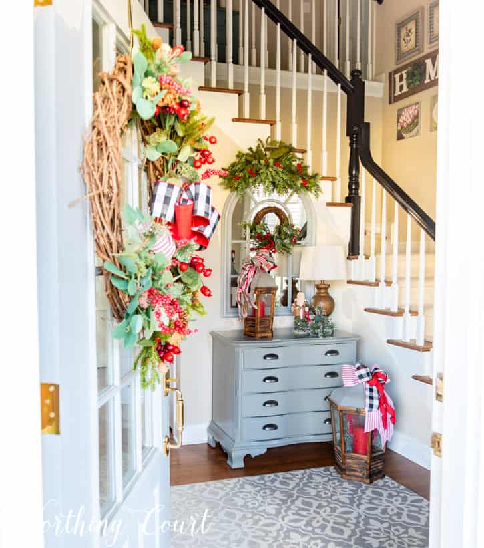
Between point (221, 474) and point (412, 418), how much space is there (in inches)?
51.8

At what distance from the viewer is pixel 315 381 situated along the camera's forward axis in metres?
3.76

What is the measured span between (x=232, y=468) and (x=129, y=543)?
2.12 metres

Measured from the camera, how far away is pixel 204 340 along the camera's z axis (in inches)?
157

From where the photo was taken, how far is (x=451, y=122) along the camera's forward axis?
125 cm

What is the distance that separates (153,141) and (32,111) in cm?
36

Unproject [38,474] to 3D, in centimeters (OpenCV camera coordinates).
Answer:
(-41, 40, 106)

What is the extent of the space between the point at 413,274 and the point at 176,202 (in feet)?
10.2

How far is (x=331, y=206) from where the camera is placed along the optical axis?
159 inches

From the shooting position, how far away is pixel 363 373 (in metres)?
3.38

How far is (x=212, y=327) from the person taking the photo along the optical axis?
4012 millimetres

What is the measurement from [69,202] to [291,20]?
4950 millimetres

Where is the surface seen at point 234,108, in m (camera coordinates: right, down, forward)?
(-0.05, -1.22, 3.88)

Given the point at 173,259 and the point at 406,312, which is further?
the point at 406,312

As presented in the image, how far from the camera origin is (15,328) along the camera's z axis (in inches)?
39.6

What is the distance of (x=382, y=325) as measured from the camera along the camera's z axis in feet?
12.2

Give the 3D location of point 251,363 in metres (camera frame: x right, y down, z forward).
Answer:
(0.06, 0.61, 3.57)

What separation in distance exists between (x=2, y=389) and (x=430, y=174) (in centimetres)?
450

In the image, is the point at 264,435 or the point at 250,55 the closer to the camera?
the point at 264,435

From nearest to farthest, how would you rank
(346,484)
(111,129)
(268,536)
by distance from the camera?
(111,129) < (268,536) < (346,484)

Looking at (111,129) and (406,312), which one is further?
(406,312)

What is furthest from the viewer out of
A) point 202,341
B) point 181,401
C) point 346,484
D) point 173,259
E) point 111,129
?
point 202,341

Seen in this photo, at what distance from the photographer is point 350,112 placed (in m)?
4.03
